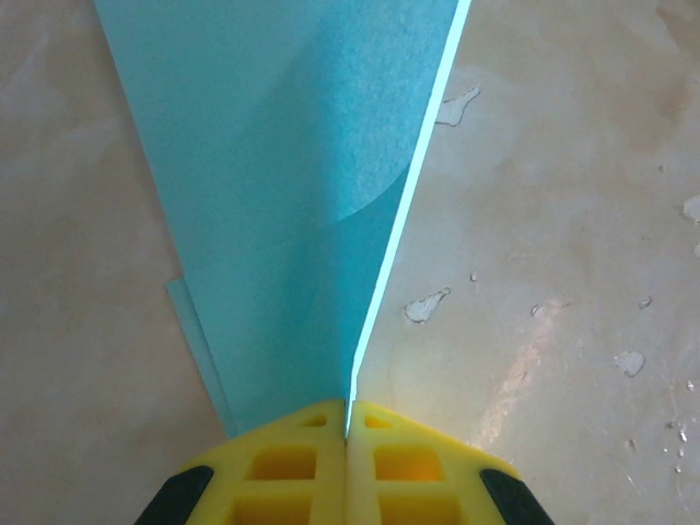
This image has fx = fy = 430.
Prompt: Camera-to-spot at pixel column 522, row 399 range?
Response: That's 10.2 centimeters.

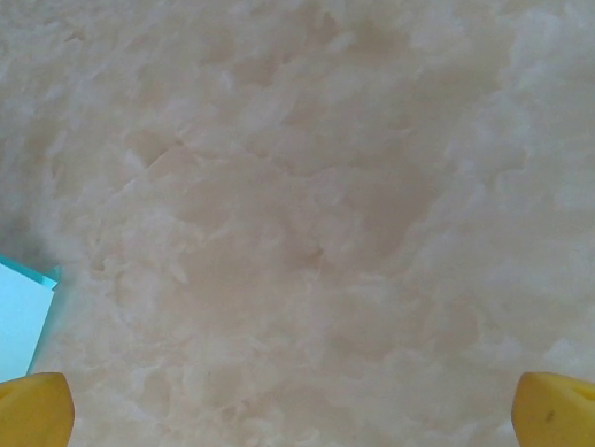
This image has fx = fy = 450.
Prompt: Camera-to-spot at pixel column 277, row 74 range?
Response: That's 28.5 centimeters.

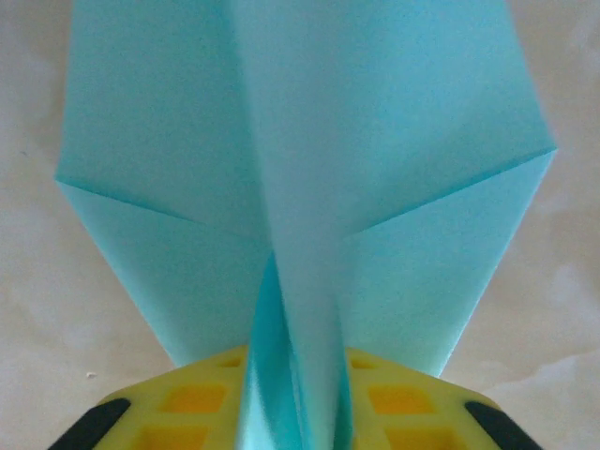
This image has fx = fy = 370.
Prompt: Camera-to-spot at pixel column 43, row 81 range?
Response: That's 7.9 centimeters.

